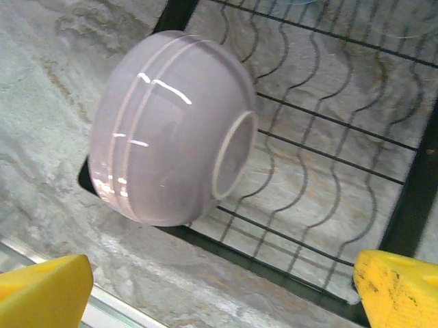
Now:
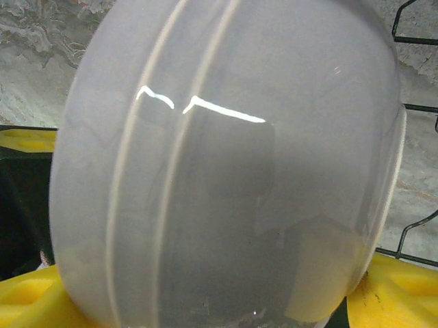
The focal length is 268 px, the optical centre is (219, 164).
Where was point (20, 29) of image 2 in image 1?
[99, 30]
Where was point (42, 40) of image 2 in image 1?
[113, 41]
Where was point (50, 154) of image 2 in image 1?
hidden
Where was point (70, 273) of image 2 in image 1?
moved
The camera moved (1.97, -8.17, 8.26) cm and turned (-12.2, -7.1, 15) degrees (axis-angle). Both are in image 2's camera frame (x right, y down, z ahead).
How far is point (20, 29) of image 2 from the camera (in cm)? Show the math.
Same point in image 1: (99, 30)
Lens distortion: small
Corrected for the turn = (99, 30) rotated by (12.2, 7.1, -15) degrees = (85, -3)
Disparity in x = 85 - 20 = 65 px
Pixels from centre = 85 - 219 = -134 px
Depth = (focal length · move right - pixels from centre · move ahead) / disparity = (268 · 1.97 - (-134) · 8.26) / 65 = (527.96 - (-1106.84)) / 65 = 1634.8 / 65 = 25.2 cm
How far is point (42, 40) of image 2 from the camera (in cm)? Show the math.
Same point in image 1: (113, 41)
Lens distortion: small
Corrected for the turn = (113, 41) rotated by (12.2, 7.1, -15) degrees = (102, 4)
Disparity in x = 102 - 42 = 60 px
Pixels from centre = 102 - 219 = -117 px
Depth = (focal length · move right - pixels from centre · move ahead) / disparity = (268 · 1.97 - (-117) · 8.26) / 60 = (527.96 - (-966.42)) / 60 = 1494.38 / 60 = 24.9 cm
